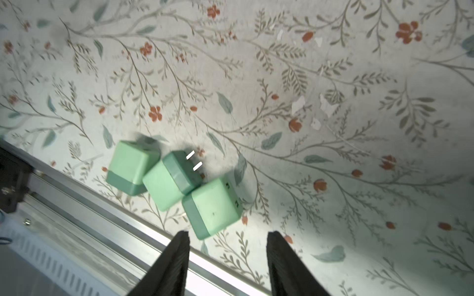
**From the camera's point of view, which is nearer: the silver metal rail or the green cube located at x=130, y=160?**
The green cube is nearer the lens.

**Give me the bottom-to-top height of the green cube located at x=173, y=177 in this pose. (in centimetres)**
Its top is 2.7 centimetres up.

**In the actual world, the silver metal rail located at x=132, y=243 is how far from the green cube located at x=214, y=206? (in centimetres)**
My estimate is 12.9 centimetres.

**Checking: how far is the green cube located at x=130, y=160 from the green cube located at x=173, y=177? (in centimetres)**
They're about 5.2 centimetres apart.

